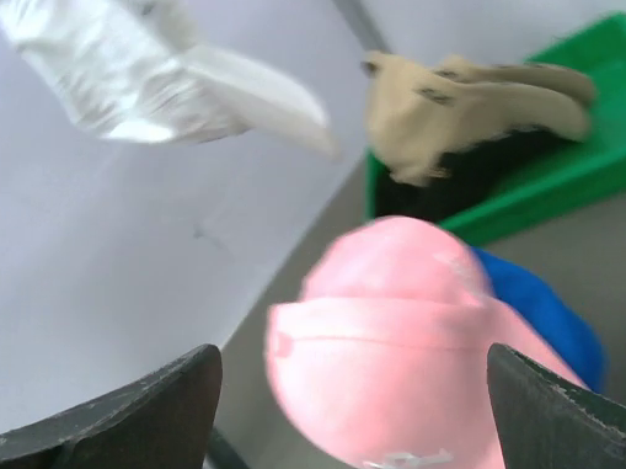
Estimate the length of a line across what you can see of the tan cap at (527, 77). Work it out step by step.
Actual size ≈ 16.4 cm
Edge pixels: (443, 61), (596, 90)
Size in pixels = sqrt((596 - 443)^2 + (90 - 61)^2) = 156 px
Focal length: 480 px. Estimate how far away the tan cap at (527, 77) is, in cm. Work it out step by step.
Depth = focal length * actual size / size in pixels = 480 * 16.4 / 156 = 50.5 cm
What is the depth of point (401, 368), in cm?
26.4
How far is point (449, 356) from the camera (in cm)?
27.3
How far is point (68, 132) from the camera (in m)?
0.642
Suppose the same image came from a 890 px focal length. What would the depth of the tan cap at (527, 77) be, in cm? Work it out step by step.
Depth = focal length * actual size / size in pixels = 890 * 16.4 / 156 = 93.6 cm
